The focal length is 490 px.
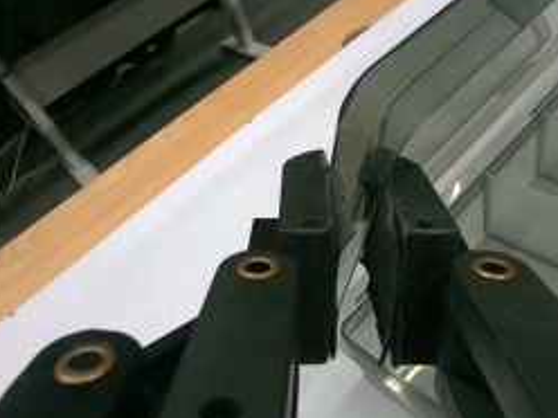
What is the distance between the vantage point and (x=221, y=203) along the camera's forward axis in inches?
12.50

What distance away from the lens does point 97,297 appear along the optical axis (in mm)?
294

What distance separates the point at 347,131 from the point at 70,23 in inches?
64.42

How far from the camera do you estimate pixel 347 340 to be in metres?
0.177

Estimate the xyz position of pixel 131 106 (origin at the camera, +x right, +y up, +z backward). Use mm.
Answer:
(-548, 384, -1881)

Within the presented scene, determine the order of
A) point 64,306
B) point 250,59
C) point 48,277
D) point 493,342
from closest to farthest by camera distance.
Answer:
point 493,342 < point 64,306 < point 48,277 < point 250,59

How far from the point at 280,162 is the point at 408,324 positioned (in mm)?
246

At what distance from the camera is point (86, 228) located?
1.227 ft

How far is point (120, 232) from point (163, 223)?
30 millimetres

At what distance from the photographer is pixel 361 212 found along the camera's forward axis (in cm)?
11.7

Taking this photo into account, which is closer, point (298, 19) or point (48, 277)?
point (48, 277)

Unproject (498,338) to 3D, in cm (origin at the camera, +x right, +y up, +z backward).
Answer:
(2.9, -1.7, -6.1)

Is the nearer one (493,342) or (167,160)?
(493,342)

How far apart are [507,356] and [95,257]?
0.978ft

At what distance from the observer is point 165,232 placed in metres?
0.314

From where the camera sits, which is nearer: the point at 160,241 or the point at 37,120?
the point at 160,241

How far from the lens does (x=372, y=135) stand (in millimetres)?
109

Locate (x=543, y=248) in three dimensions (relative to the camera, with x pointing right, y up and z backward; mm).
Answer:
(119, -18, -210)

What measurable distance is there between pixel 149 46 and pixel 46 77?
0.662 m

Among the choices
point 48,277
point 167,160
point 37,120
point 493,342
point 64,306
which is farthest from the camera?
point 37,120

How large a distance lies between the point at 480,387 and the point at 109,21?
5.612ft

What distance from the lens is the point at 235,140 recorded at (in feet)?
1.175

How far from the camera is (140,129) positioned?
1.746 meters
